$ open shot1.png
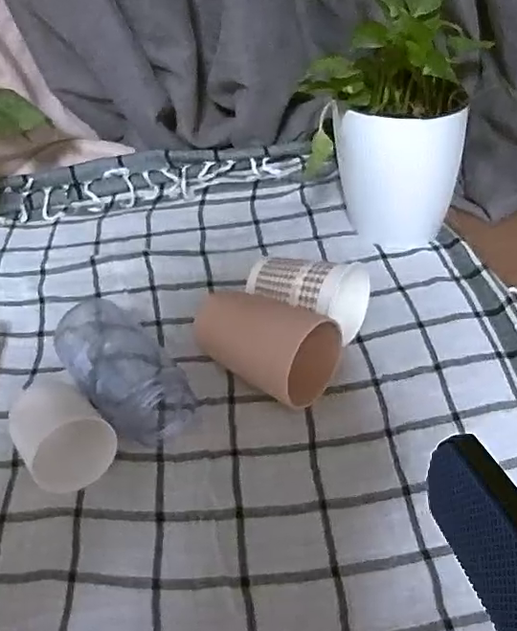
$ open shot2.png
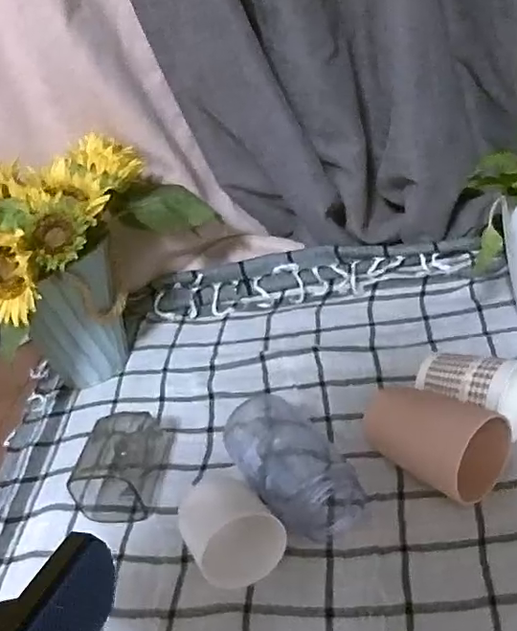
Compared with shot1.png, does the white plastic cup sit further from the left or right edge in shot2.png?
left
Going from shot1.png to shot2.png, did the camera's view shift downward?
no
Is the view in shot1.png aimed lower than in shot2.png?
yes
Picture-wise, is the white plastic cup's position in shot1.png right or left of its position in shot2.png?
left
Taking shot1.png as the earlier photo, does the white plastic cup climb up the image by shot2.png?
no
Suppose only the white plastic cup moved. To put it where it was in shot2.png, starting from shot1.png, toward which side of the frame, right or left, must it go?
right
